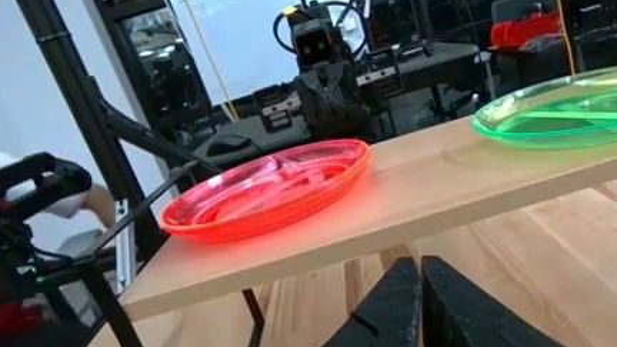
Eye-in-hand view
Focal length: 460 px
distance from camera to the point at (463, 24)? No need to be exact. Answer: That's 333 cm.
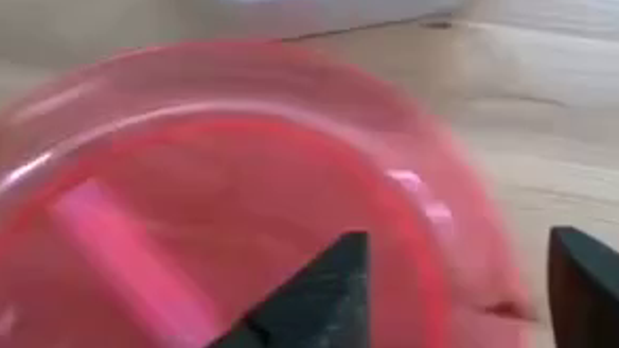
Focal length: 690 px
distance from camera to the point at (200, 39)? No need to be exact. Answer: That's 22 cm.
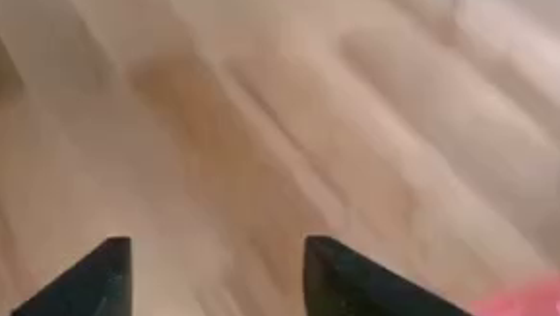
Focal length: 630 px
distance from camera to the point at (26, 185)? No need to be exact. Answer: That's 26 cm.
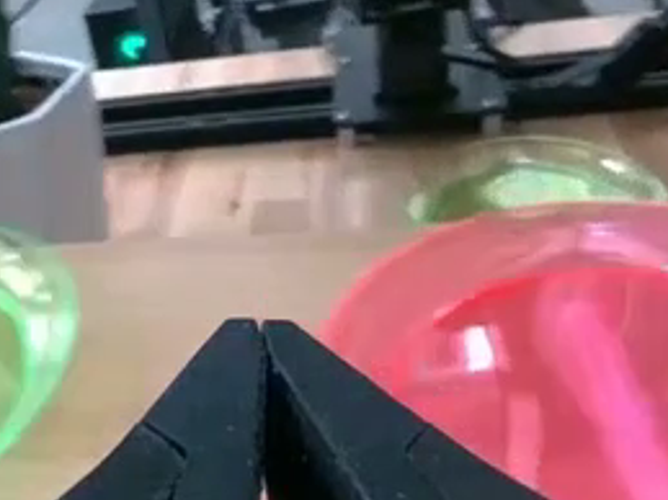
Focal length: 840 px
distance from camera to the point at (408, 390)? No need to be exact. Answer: That's 25 cm.
